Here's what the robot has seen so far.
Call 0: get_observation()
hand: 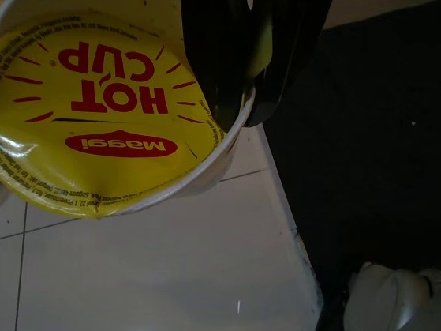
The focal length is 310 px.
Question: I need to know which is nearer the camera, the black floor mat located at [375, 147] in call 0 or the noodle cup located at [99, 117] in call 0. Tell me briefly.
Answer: The noodle cup.

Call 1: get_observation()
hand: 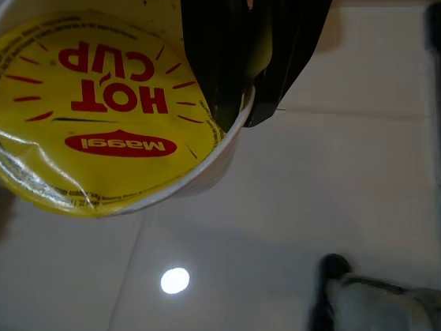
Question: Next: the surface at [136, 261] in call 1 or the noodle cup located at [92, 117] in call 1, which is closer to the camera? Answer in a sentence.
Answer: That would be the noodle cup located at [92, 117] in call 1.

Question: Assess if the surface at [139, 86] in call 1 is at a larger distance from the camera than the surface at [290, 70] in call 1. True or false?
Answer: True

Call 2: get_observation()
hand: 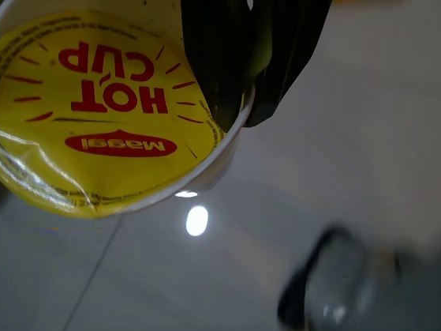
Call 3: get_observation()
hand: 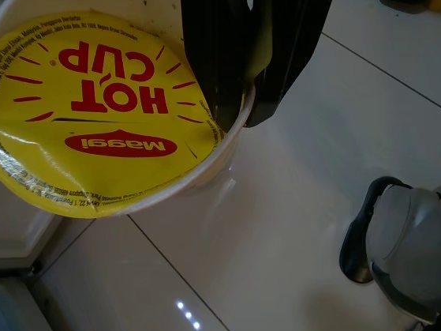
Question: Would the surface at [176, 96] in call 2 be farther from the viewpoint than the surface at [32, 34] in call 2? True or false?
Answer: True

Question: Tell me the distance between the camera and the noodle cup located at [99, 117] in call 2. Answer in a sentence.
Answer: It's about 10.9cm away.

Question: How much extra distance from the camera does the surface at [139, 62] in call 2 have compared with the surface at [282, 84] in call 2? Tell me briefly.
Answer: About 4.8cm.

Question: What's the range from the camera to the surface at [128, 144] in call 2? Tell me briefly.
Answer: 10.5cm from the camera.

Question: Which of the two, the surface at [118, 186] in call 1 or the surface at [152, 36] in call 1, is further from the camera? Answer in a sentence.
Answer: I'd go with the surface at [152, 36] in call 1.

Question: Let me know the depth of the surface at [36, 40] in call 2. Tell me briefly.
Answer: Around 10.3cm.

